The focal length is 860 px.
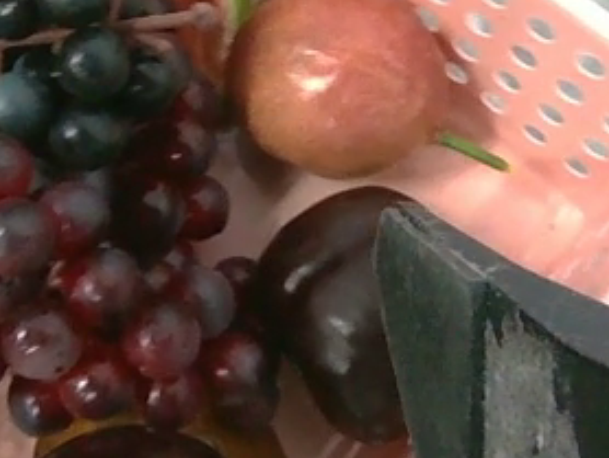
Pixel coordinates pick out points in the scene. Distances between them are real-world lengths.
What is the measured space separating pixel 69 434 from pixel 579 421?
0.509 ft

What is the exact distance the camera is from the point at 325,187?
0.283 metres

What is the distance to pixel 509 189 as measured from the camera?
28.5 cm

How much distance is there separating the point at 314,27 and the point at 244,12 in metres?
0.041

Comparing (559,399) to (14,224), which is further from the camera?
(14,224)

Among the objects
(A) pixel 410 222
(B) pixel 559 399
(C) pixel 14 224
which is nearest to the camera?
(B) pixel 559 399

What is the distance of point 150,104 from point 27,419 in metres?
0.084

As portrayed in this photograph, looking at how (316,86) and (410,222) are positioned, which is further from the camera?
(316,86)

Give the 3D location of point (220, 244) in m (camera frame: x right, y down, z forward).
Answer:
(-0.027, 0.005, 0.278)

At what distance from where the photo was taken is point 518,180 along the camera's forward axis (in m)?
0.285

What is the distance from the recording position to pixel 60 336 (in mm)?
193

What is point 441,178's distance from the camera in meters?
0.285

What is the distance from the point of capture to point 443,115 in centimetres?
25.3

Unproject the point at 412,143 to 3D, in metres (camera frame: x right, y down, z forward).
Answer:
(0.030, -0.025, 0.250)

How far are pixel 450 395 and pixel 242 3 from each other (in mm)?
185

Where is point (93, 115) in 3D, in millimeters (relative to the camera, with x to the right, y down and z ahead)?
(-53, -28, 210)

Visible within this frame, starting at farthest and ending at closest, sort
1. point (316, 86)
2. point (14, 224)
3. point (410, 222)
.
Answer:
point (316, 86) → point (14, 224) → point (410, 222)

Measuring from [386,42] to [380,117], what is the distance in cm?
2.1

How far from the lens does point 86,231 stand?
0.642 ft

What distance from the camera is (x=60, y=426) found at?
0.208 meters

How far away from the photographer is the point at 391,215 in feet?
0.478

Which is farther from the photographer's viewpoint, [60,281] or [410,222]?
[60,281]

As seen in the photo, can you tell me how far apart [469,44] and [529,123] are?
0.098ft
